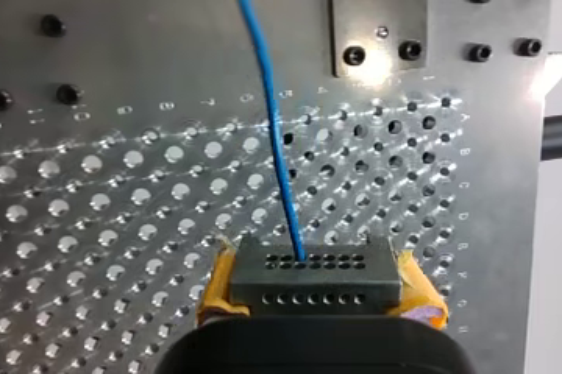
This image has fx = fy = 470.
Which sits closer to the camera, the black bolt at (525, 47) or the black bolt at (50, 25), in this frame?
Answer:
Pretty sure it's the black bolt at (50, 25).
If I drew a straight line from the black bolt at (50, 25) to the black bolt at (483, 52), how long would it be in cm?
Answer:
Approximately 21.7 centimeters.
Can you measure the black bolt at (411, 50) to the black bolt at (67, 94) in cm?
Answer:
Approximately 17.1 centimeters.
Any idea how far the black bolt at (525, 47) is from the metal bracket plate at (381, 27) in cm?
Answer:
Just about 8.5 centimeters.
